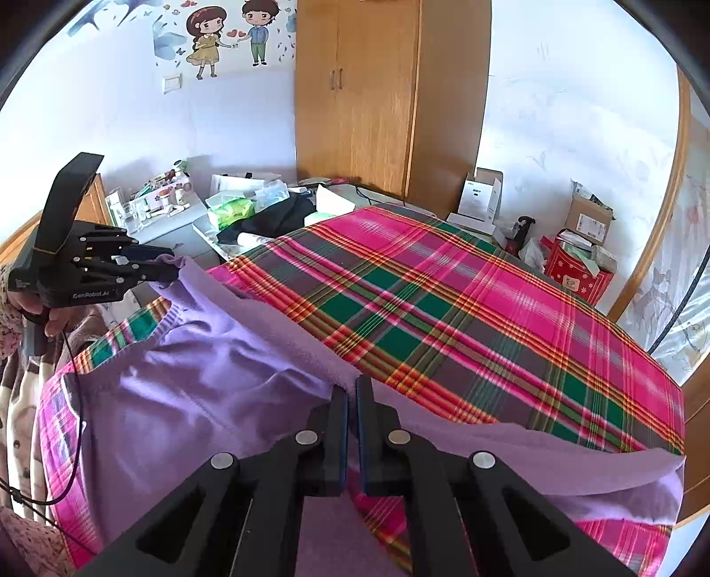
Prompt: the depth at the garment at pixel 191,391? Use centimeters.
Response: roughly 20.9 cm

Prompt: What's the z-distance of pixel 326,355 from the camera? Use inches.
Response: roughly 6.3 in

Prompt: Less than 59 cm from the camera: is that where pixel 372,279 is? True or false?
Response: true

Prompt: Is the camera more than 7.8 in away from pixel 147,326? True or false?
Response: true

